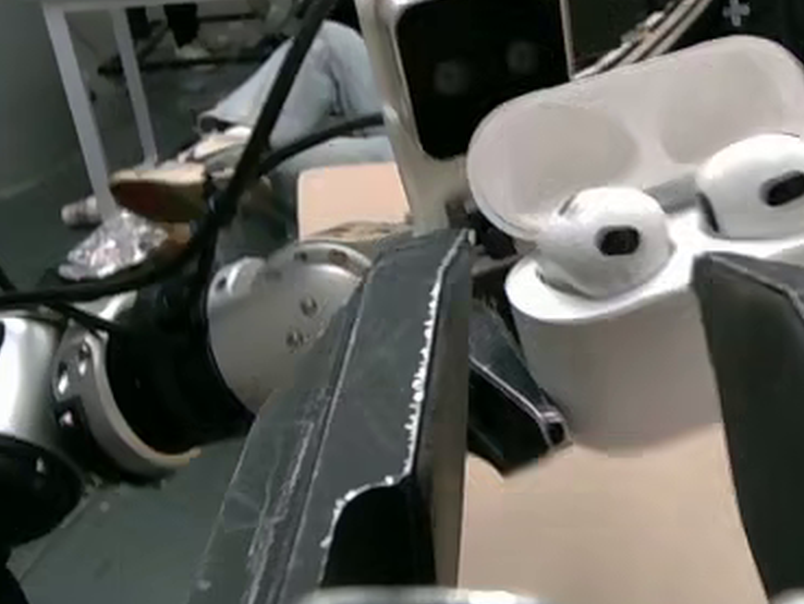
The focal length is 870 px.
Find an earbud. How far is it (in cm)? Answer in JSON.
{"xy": [604, 245], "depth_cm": 12.4}
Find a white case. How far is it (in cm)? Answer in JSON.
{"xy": [715, 99], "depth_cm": 15.4}
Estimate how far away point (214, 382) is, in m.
0.271
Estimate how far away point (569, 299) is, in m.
0.128
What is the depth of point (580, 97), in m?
0.165
